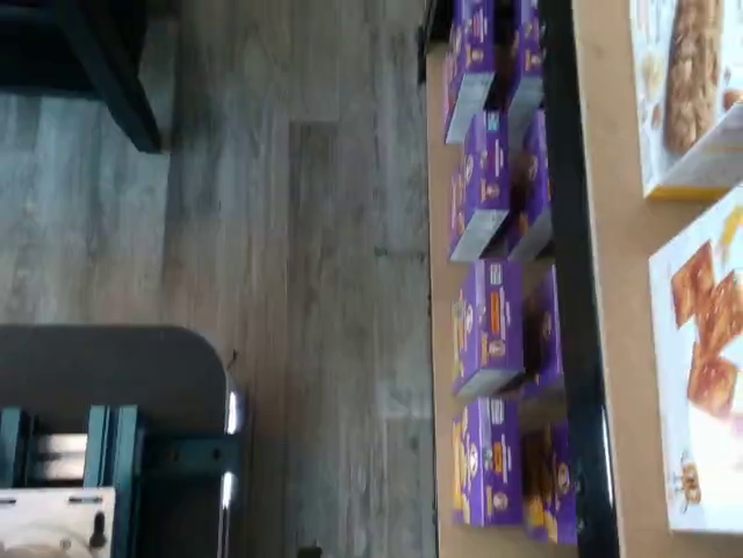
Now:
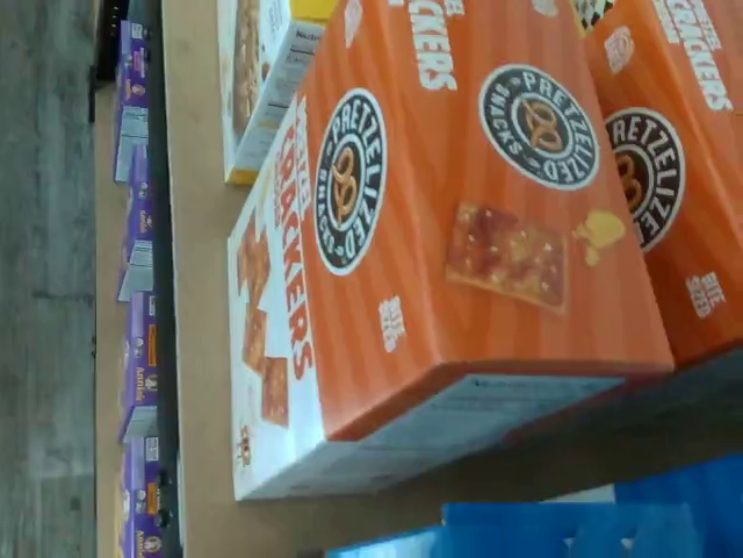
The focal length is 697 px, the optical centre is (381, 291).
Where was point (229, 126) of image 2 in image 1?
[654, 140]
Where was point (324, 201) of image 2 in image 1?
out of view
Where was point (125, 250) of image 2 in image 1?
[462, 215]
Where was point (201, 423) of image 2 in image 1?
[633, 449]
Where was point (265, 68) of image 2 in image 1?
[730, 95]
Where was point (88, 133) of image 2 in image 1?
[418, 94]
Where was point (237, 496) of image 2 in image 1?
[673, 527]
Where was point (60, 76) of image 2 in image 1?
[393, 42]
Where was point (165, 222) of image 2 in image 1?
[576, 235]
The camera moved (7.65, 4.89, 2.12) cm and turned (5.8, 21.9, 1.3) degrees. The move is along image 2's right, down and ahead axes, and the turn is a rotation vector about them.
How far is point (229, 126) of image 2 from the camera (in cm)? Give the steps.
Same point in image 1: (654, 140)
Lens distortion: small
Corrected for the turn = (654, 140) rotated by (-5.8, -21.9, -1.3) degrees = (370, 218)
Shift in x = 370 - 229 = 141 px
Pixels from centre = 370 - 381 = -11 px
Depth = (focal length × move right - pixels from centre × move ahead) / shift = (697 × 7.65 - (-11) × 2.12) / 141 = (5332.05 - (-23.32)) / 141 = 5355.37 / 141 = 38.0 cm
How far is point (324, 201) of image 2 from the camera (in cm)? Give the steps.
Same point in image 1: out of view, so can't triangulate
Depth by eye ≈ 22.9 cm
